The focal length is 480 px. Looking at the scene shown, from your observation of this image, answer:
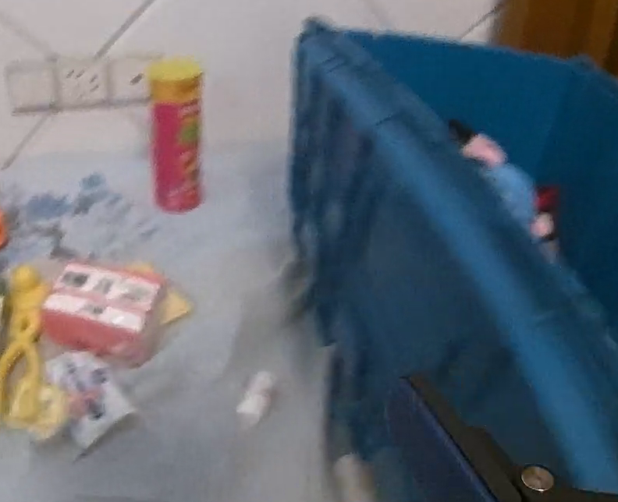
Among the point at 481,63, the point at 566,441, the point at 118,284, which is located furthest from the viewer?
the point at 481,63

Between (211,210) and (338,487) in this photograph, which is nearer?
(338,487)

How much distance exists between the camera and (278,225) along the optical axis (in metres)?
0.660

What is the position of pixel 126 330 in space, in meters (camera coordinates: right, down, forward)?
(-0.165, 0.075, 0.417)

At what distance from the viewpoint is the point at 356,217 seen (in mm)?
331

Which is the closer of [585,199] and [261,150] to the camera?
[585,199]

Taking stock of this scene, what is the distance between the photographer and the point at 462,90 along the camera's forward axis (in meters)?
0.527

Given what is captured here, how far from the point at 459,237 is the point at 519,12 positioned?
0.699 metres

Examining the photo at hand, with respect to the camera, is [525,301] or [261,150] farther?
[261,150]

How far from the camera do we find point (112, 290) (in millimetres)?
440

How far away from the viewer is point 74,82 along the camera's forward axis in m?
0.643

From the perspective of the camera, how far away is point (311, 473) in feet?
1.327

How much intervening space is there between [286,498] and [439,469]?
0.343 meters

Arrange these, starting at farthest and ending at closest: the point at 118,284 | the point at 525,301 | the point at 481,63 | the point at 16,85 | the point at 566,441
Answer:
the point at 16,85, the point at 481,63, the point at 118,284, the point at 525,301, the point at 566,441

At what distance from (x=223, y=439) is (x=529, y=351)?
0.320 m

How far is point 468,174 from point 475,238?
0.039 meters

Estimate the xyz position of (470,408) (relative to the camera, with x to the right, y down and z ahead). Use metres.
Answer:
(0.078, 0.072, 0.208)

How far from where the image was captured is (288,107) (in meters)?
0.792

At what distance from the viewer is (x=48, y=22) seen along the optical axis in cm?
57.3

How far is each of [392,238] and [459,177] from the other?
2.26 inches

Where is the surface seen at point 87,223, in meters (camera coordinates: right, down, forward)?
(-0.299, -0.037, 0.603)

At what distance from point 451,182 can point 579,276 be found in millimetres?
433

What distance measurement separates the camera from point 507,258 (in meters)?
0.204
